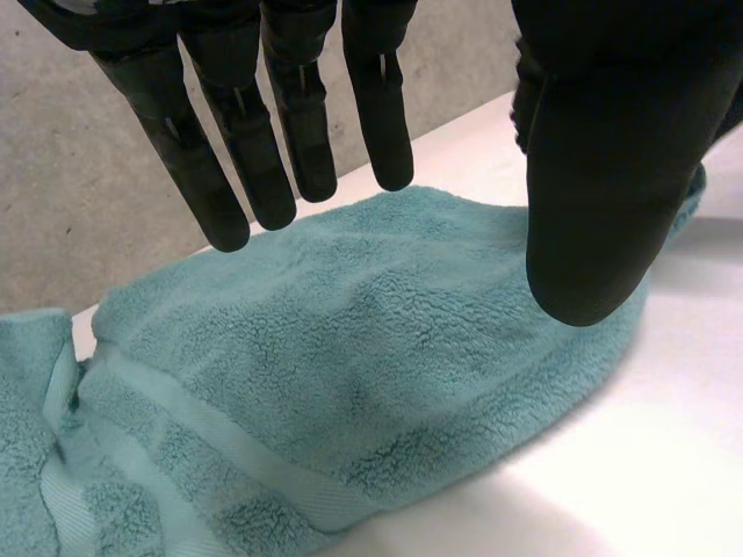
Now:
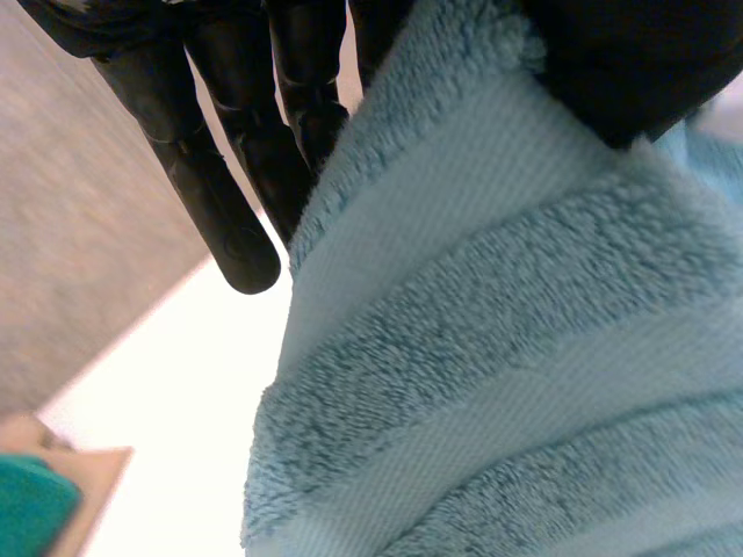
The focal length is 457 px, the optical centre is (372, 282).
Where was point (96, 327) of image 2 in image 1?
[95, 275]
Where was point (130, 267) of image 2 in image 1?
[145, 223]
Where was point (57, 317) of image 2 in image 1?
[59, 254]
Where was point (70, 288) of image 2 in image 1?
[80, 228]
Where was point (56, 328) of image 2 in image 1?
[54, 265]
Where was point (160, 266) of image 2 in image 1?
[175, 231]
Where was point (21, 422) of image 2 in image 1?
out of view
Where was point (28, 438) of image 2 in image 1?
out of view
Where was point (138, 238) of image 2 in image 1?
[161, 197]
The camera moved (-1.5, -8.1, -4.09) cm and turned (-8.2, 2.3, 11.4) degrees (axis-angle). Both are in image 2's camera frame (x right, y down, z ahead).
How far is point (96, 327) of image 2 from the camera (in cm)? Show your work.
Match in image 1: (95, 275)
Lens distortion: small
With the camera's turn undone = (95, 275) rotated by (8.2, -2.3, -11.4) degrees = (66, 267)
Parallax in y = 267 - 327 = -60 px
Pixels from centre = 267 - 282 = -15 px
Depth = (focal length × move down - pixels from centre × move ahead) / parallax = (457 × (-8.1) - (-15) × (-4.09)) / (-60) = (-3701.7 - 61.35) / (-60) = -3763.05 / (-60) = 62.7 cm
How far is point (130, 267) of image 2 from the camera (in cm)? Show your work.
Match in image 1: (145, 223)
Lens distortion: small
With the camera's turn undone = (145, 223) rotated by (8.2, -2.3, -11.4) degrees = (102, 204)
Parallax in y = 204 - 267 = -63 px
Pixels from centre = 204 - 282 = -78 px
Depth = (focal length × move down - pixels from centre × move ahead) / parallax = (457 × (-8.1) - (-78) × (-4.09)) / (-63) = (-3701.7 - 319.02) / (-63) = -4020.72 / (-63) = 63.8 cm
